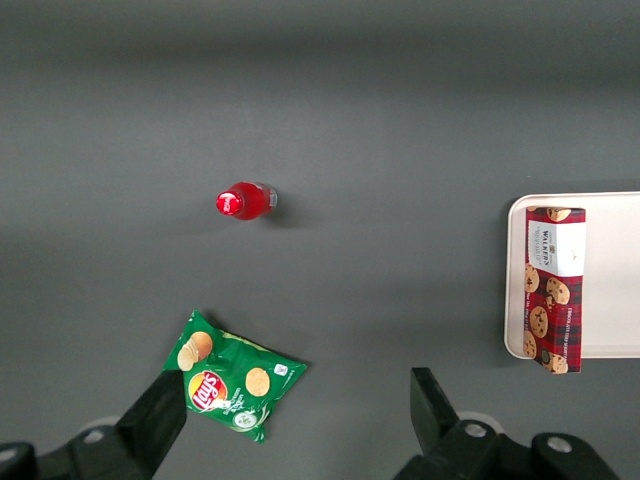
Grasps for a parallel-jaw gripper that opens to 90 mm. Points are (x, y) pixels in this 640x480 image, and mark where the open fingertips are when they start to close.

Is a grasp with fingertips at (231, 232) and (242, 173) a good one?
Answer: Yes

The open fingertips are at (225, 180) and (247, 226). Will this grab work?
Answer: Yes

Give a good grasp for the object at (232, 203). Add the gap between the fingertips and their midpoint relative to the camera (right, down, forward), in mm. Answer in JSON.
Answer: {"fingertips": [[236, 180], [241, 226]], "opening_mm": 55, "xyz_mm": [-100, -50, 467]}

